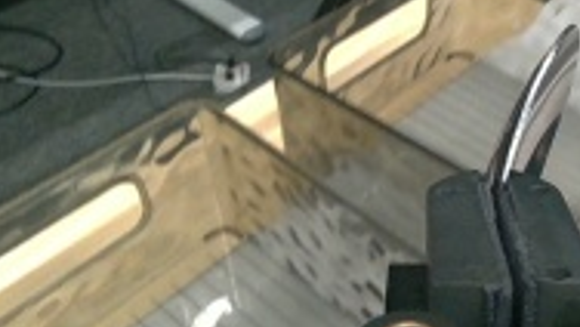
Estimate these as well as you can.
Prompt: How big is the depth gap between point 445,131 and point 337,177?
Response: The range offset of point 445,131 beyond point 337,177 is 6 cm.

Prompt: How big is the depth gap between point 106,72 and point 448,260?
Response: The range offset of point 106,72 beyond point 448,260 is 146 cm.

Prompt: How big is the depth gap between point 482,69 and point 217,146?
Response: The range offset of point 482,69 beyond point 217,146 is 11 cm.

Prompt: What's the 3D distance point 482,124 to point 106,72?
Response: Between point 482,124 and point 106,72, the distance is 129 cm.

Prompt: What depth does the camera see point 482,124 at?
Response: The camera is separated from point 482,124 by 36 cm.

Prompt: Report the point-to-point distance between point 448,260 and point 337,177.
Response: The Euclidean distance from point 448,260 to point 337,177 measures 22 cm.

Prompt: What's the length of the vector from point 482,69 to point 217,146?
Response: The distance separating point 482,69 and point 217,146 is roughly 19 cm.

